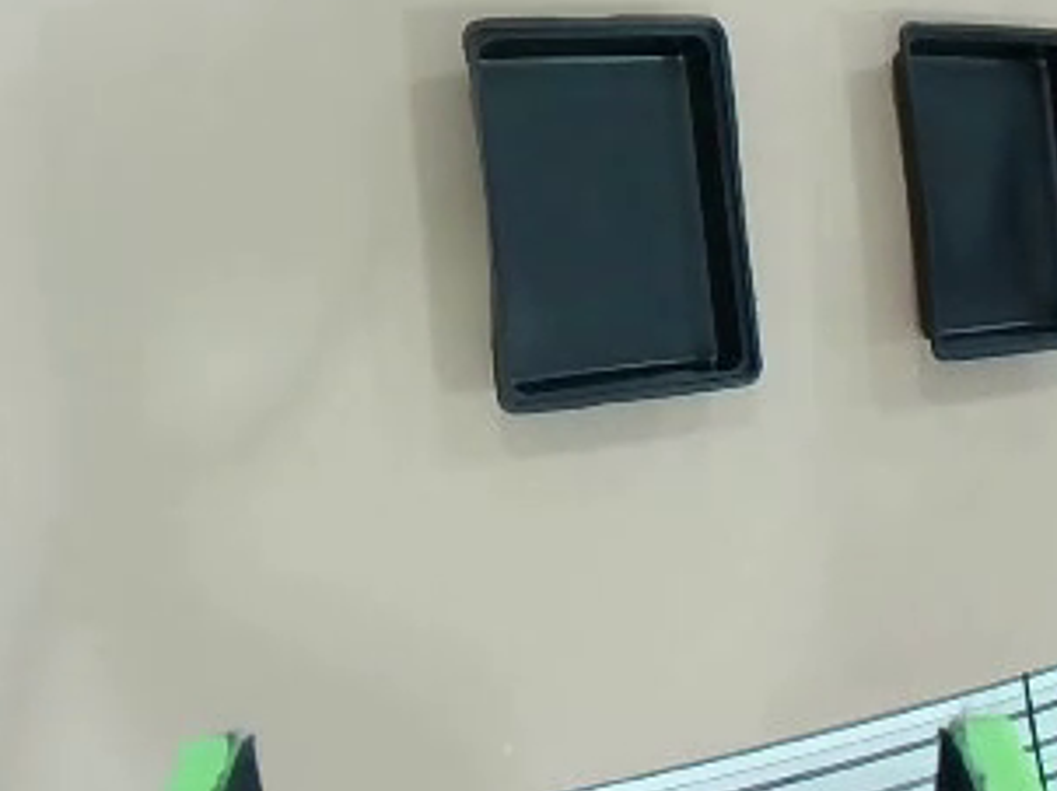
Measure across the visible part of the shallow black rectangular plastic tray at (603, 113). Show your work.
Real span ≈ 12.9 cm
Edge pixels: (488, 218), (739, 196)
Apparent span = sqrt((739 - 488)^2 + (218 - 196)^2) = 252 px
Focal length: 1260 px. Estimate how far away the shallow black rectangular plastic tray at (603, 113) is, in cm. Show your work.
Distance = focal length * real span / apparent span = 1260 * 12.9 / 252 = 64.5 cm
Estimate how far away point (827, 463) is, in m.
0.68
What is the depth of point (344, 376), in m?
0.60
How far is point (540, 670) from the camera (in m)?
0.63
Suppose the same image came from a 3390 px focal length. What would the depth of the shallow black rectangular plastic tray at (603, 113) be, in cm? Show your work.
Distance = focal length * real span / apparent span = 3390 * 12.9 / 252 = 173.5 cm
